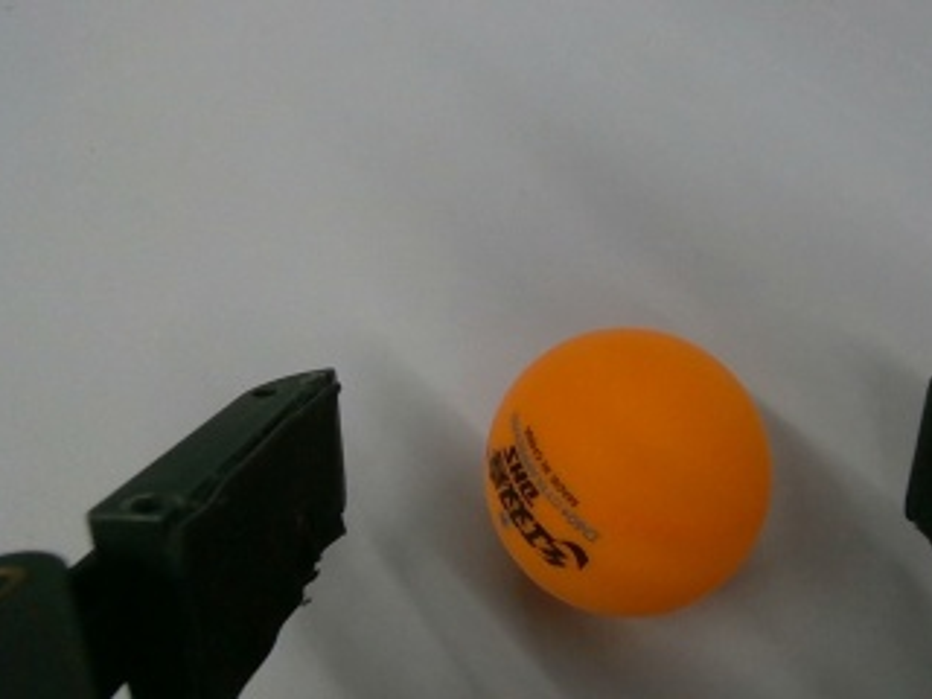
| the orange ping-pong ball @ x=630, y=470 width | 3.7 cm |
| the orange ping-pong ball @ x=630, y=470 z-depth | 7.5 cm |
